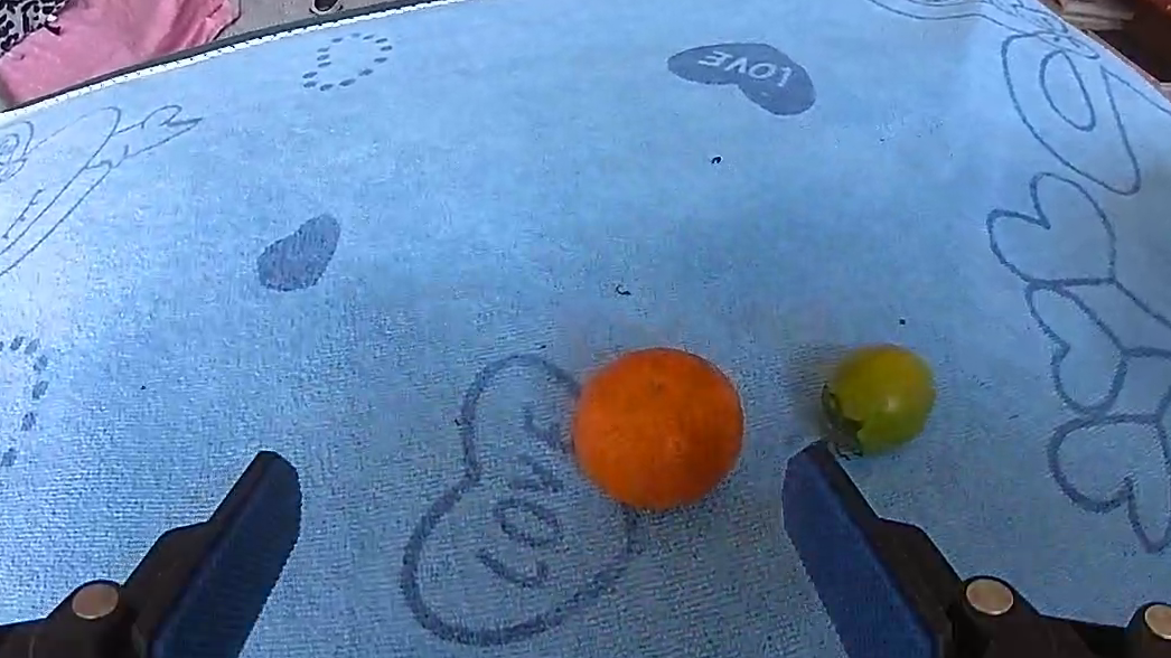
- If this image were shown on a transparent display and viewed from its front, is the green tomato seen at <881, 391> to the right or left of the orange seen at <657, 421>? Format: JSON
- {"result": "right"}
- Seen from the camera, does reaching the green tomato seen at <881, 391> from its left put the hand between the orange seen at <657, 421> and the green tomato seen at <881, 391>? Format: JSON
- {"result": "yes"}
